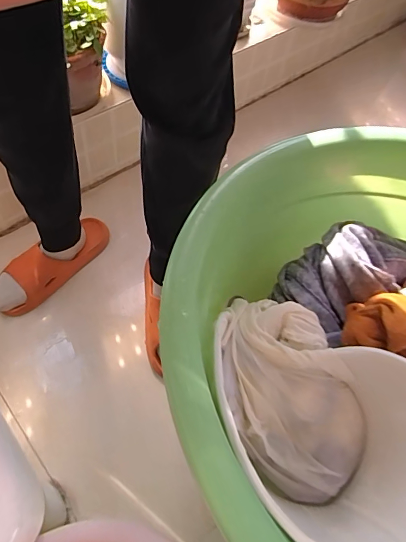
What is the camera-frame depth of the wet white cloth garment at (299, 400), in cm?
32.0
